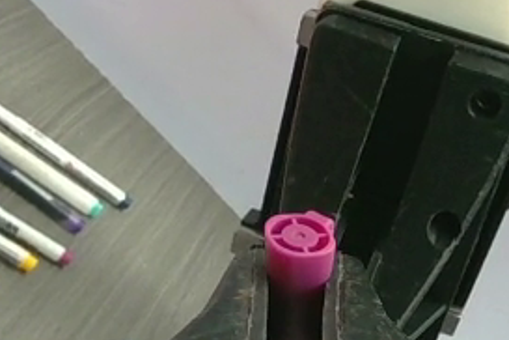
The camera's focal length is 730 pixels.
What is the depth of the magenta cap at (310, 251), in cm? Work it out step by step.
Physical size: about 1.2 cm
Endpoints: (268, 254), (337, 250)
Size in the image = sqrt((337 - 268)^2 + (254 - 250)^2) = 69 px
Depth = focal length * physical size / size in the image = 730 * 1.2 / 69 = 12.7 cm
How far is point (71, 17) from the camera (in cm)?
66.3
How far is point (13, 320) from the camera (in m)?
0.414
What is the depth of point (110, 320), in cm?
46.9
